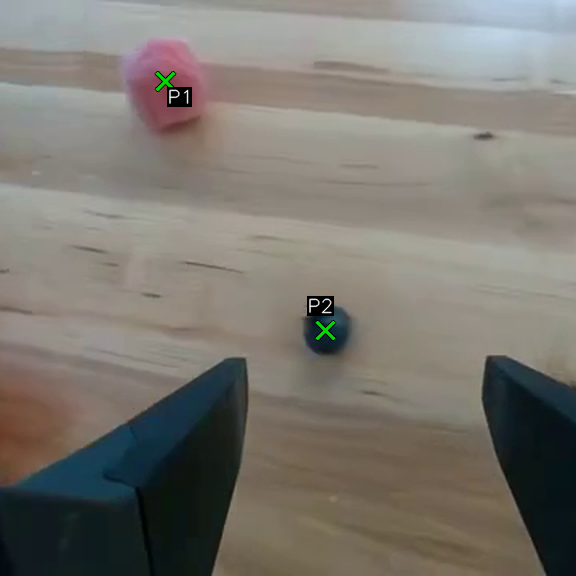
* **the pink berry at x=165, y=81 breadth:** 0.03 m
